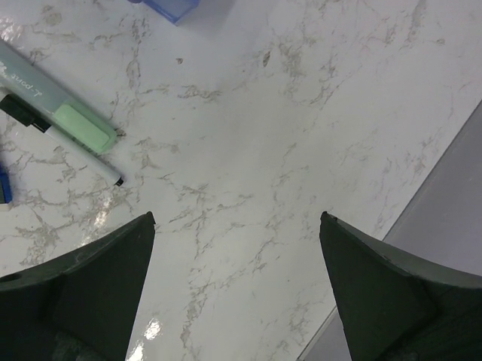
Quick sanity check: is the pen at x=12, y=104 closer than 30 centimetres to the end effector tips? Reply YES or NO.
YES

